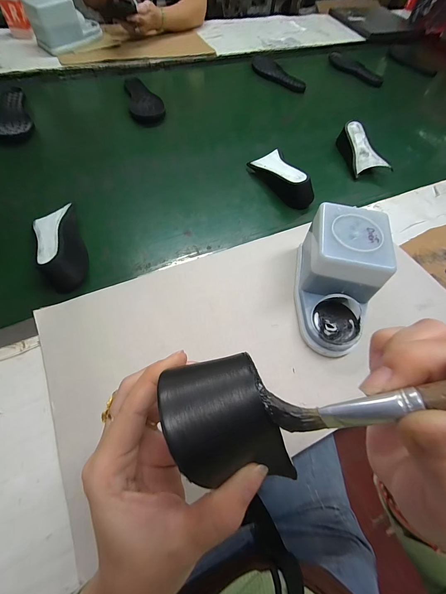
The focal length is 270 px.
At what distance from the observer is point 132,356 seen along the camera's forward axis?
1.160 feet

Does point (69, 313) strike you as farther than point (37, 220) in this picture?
No

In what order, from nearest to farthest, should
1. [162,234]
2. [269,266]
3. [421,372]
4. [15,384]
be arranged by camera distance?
1. [421,372]
2. [15,384]
3. [269,266]
4. [162,234]

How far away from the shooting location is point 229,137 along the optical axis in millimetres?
678

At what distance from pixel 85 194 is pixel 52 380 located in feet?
1.228

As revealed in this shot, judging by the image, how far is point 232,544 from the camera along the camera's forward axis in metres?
0.357

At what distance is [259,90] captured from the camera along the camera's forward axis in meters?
0.816

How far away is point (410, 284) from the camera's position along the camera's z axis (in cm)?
42.9

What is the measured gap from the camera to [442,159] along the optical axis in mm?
1219

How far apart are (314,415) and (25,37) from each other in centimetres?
125.3

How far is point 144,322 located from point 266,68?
0.964 m

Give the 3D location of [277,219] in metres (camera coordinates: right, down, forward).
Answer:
(0.106, -0.151, 0.522)

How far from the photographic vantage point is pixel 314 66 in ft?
3.013

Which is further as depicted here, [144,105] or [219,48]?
[219,48]

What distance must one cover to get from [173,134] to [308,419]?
747 millimetres

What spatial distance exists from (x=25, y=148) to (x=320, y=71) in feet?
3.061

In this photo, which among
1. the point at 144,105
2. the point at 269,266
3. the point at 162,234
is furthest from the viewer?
the point at 144,105

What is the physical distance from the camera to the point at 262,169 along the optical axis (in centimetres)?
57.1

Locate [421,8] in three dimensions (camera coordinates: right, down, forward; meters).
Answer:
(0.793, -1.156, 1.068)

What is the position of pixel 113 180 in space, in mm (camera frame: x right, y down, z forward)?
(-233, -247, 567)

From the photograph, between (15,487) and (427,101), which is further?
(427,101)

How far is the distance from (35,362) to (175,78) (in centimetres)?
90.8

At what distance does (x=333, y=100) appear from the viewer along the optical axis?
2.727 ft
